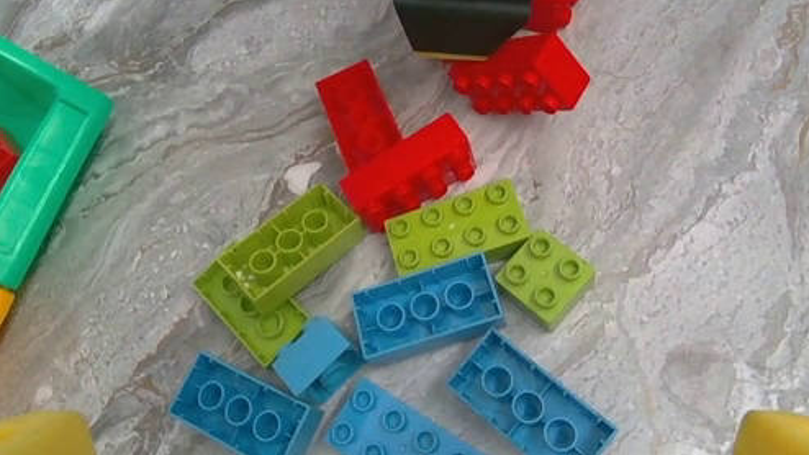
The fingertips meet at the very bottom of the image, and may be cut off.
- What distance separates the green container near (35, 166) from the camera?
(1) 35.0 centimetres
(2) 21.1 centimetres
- 1
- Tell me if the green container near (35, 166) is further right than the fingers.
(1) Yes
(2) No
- 2
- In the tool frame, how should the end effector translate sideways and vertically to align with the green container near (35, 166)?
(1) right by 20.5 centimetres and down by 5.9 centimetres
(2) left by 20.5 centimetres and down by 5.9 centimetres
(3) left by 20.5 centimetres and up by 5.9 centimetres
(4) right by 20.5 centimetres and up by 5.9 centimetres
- 2
